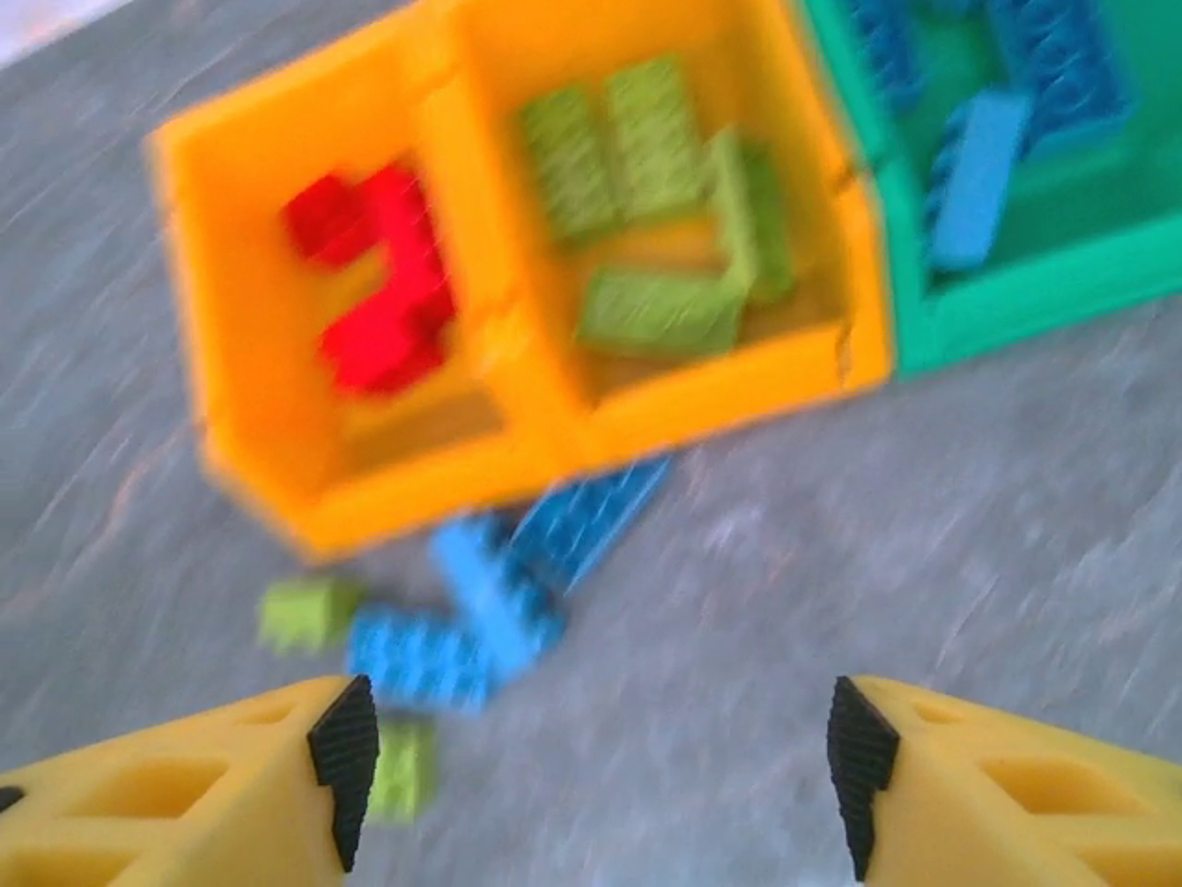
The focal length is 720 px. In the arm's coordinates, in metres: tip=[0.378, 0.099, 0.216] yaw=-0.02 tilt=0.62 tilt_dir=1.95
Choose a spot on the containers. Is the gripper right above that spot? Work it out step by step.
Containers: at (543, 433)
Going straight down, the gripper lands at: (735, 578)
Error right in the picture ≈ -0.063 m
Error up in the picture ≈ 0.055 m
Picture right, in the arm's axes = (cos(yaw), sin(yaw)) = (cos(-0.02), sin(-0.02)) = (1.000, -0.020)
Picture up, in the arm's axes = (-sin(yaw), cos(yaw)) = (0.020, 1.000)
Move = error right × picture right + error up × picture up = -0.063 × (1.000, -0.020) + 0.055 × (0.020, 1.000) = (-0.062, 0.056) m
Target = tip + move = (0.378, 0.099) + (-0.062, 0.056) = (0.316, 0.155) m
Distance to move = √((-0.062)² + 0.056²) = 0.084 m
Lined up (within 0.02 m)? 0.084 ≥ 0.02, so no
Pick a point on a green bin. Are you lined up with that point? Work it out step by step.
Green bin: at (1035, 305)
Going straight down, the gripper lands at: (735, 578)
Error right in the picture ≈ 0.103 m
Error up in the picture ≈ 0.093 m
Picture right, in the arm's axes = (cos(yaw), sin(yaw)) = (cos(-0.02), sin(-0.02)) = (1.000, -0.020)
Picture up, in the arm's axes = (-sin(yaw), cos(yaw)) = (0.020, 1.000)
Move = error right × picture right + error up × picture up = 0.103 × (1.000, -0.020) + 0.093 × (0.020, 1.000) = (0.105, 0.091) m
Target = tip + move = (0.378, 0.099) + (0.105, 0.091) = (0.483, 0.190) m
Distance to move = √(0.105² + 0.091²) = 0.139 m
Lined up (within 0.02 m)? 0.139 ≥ 0.02, so no
